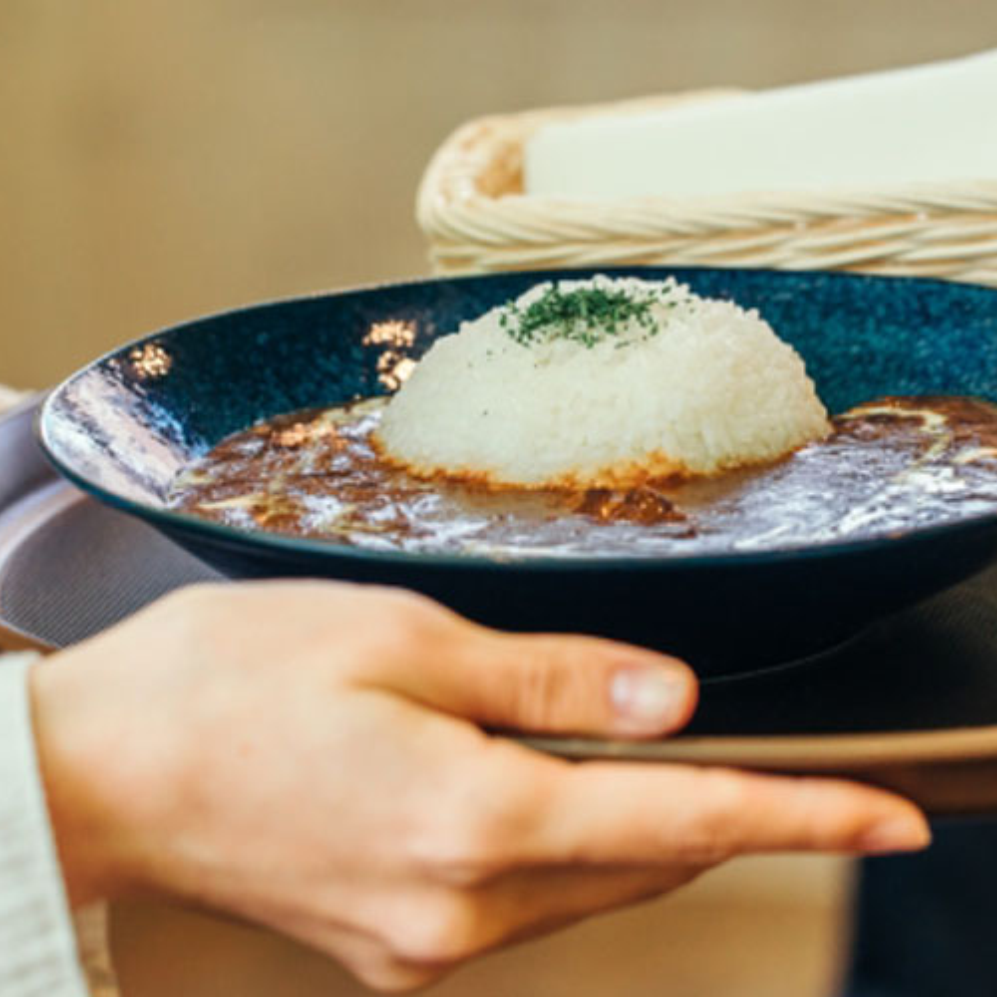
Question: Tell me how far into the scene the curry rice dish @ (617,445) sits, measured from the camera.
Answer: I'd say 51.0 centimetres.

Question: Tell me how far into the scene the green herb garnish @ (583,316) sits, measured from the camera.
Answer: I'd say 54.6 centimetres.

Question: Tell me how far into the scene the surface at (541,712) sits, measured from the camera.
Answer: I'd say 42.4 centimetres.

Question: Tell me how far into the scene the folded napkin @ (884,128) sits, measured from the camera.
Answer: I'd say 67.1 centimetres.

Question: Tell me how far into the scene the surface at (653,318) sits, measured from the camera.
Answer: I'd say 54.5 centimetres.

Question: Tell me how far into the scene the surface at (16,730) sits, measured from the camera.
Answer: I'd say 42.2 centimetres.

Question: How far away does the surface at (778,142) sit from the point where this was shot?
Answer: It's 67.0 centimetres away.

